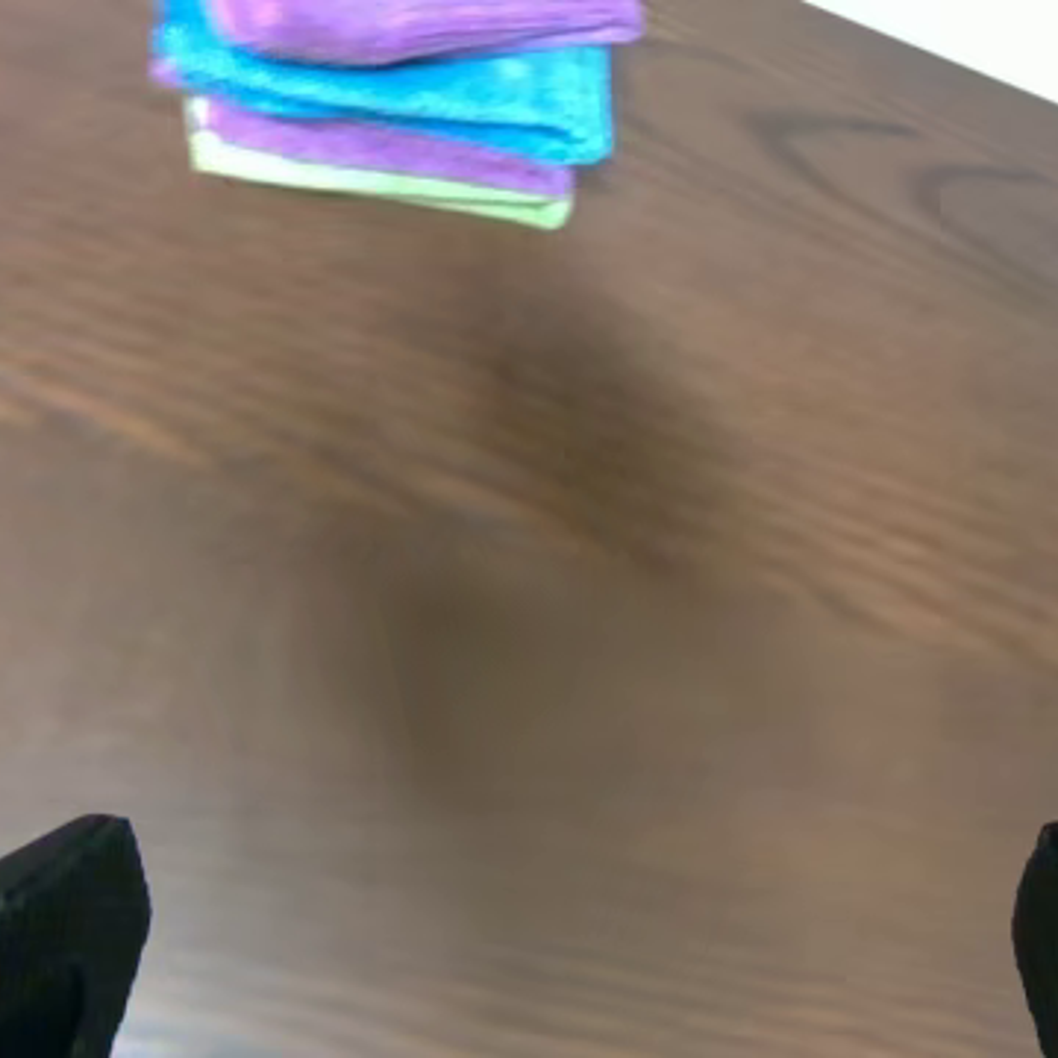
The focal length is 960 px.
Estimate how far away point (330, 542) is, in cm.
34.3
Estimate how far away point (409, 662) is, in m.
0.34
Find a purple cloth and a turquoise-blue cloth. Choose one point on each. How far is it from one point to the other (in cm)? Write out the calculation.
Purple cloth: pixel (339, 142), depth: about 36.3 cm
Turquoise-blue cloth: pixel (521, 104), depth: about 34.8 cm
Difference across the image: about 7.1 cm
Depth difference = 36.3 - 34.8 = 1.5 cm
Distance = sqrt(difference across the image^2 + depth difference^2) = sqrt(7.1^2 + 1.5^2) = 7.3 cm
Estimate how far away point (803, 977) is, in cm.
34.2
